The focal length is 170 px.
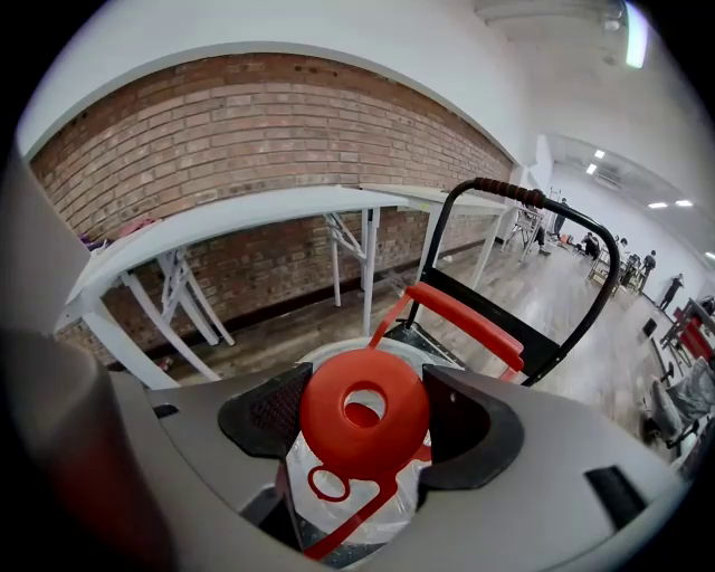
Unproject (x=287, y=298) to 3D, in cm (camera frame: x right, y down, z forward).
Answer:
(-50.7, 9.3, 103.3)

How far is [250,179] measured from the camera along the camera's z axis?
1.983 ft

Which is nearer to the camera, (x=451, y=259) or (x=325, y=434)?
(x=325, y=434)

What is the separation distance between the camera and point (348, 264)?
1162 millimetres

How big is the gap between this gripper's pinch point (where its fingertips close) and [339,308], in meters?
1.037

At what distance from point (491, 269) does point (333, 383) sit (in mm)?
2164

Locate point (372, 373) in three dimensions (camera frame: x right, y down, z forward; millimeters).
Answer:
(4, 46, 80)

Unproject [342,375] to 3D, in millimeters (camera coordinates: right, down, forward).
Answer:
(-12, 46, 78)

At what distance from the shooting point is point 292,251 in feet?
2.970

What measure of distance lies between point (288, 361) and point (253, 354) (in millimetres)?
222

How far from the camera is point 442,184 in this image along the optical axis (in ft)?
4.134

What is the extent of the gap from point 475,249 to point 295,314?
7.836 ft

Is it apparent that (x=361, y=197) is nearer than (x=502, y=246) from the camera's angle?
Yes

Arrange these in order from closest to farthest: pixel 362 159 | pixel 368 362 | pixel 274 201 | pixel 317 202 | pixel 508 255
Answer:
pixel 368 362
pixel 317 202
pixel 274 201
pixel 362 159
pixel 508 255

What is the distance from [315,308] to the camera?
3.644ft

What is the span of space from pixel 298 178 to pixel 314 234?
315 mm

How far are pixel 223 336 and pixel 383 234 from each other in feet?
4.059

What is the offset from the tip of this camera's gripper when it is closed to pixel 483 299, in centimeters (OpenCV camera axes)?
(33.8, -0.9, 31.2)

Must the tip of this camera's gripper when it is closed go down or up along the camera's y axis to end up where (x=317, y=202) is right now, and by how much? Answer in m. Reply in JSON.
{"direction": "up", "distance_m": 0.228}

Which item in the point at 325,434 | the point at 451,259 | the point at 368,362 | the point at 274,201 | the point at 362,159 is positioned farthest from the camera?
the point at 451,259

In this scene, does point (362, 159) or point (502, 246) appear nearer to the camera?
point (362, 159)

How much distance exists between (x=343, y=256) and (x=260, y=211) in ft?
2.766

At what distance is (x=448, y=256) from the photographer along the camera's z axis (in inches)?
72.74

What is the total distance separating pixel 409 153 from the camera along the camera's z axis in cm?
95.6

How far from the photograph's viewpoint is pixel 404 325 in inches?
30.63

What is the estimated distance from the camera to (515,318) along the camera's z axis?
0.349 metres

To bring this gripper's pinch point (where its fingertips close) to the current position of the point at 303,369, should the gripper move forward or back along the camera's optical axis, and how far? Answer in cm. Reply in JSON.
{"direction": "back", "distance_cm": 2.9}
